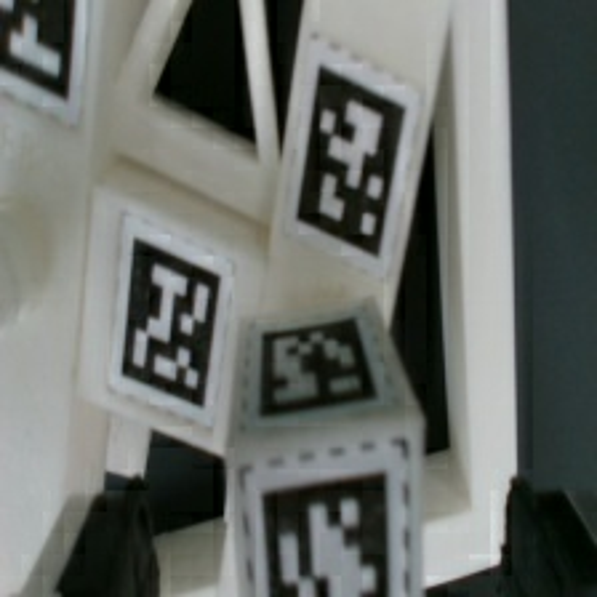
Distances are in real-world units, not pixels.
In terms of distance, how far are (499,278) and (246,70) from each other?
117mm

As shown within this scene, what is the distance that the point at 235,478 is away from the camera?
68 millimetres

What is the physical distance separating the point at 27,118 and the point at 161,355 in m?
0.041

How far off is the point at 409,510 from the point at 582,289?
17.8 cm

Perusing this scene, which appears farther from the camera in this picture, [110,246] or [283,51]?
[283,51]

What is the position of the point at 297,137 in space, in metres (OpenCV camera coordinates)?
(-0.001, -0.020, 0.096)

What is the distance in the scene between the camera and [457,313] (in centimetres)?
18.2

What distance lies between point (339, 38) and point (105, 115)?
0.178 ft

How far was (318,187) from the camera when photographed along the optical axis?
0.097 metres

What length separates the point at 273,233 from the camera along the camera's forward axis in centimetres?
9.9

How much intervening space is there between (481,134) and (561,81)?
5.6 centimetres

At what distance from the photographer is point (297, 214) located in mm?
98

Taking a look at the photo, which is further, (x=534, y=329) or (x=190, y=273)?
(x=534, y=329)

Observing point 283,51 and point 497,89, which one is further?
point 283,51

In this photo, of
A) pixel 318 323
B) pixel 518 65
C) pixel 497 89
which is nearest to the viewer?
pixel 318 323

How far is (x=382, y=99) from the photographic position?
9.4 cm

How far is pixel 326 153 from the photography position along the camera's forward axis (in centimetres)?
9.6

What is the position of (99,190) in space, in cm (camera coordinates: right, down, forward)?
(-4.6, -1.3, 9.6)

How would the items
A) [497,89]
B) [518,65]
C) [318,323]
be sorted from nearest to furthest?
[318,323]
[497,89]
[518,65]

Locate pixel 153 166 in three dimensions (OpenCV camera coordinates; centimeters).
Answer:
(-3.6, -1.7, 10.3)

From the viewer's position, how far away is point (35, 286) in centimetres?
9.5

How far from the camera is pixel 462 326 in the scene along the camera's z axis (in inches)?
6.95

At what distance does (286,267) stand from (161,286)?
30mm
